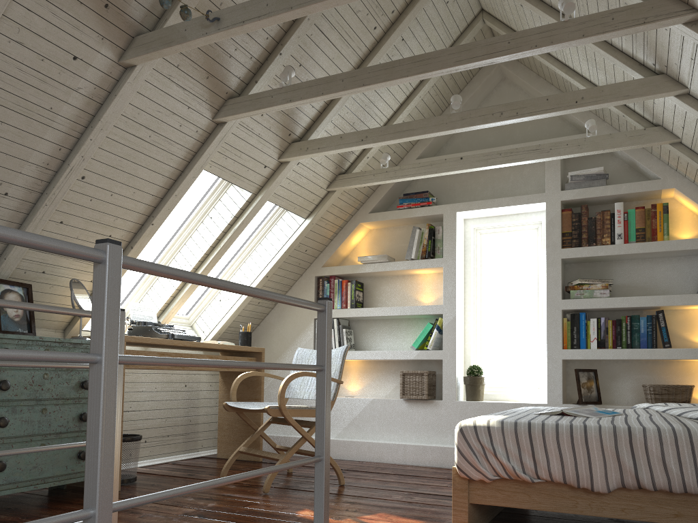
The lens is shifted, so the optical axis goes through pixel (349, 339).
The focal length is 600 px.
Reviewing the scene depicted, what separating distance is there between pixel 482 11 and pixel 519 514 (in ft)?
9.86

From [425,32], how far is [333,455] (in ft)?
9.42

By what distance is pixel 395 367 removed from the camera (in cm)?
455

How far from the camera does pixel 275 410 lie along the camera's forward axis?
3.12 metres

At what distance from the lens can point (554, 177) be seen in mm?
3934

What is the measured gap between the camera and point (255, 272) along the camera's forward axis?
4.33 metres

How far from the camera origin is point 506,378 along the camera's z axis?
14.2 feet

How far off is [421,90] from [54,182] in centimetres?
233

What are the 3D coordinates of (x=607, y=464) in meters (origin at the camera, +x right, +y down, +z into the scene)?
(0.85, 0.41, 1.98)

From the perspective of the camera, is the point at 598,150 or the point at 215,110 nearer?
the point at 215,110

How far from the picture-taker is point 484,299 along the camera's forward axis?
4452 mm

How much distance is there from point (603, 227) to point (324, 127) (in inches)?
73.6

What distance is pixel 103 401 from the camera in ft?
3.21

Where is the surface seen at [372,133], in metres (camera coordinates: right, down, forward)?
(0.13, -1.13, 3.27)

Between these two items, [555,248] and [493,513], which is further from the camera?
[555,248]

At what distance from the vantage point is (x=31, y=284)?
2849 mm

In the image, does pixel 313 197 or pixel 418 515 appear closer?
pixel 418 515

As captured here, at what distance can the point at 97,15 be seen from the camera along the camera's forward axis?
227 cm

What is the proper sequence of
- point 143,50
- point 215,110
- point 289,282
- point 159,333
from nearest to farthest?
point 143,50, point 215,110, point 159,333, point 289,282

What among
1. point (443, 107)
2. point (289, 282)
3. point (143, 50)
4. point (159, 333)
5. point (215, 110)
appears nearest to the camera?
point (143, 50)

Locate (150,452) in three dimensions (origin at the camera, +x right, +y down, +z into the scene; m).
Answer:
(-1.33, 0.76, 4.02)

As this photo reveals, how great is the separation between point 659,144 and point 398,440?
2.46 meters

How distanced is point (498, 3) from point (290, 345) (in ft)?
8.89
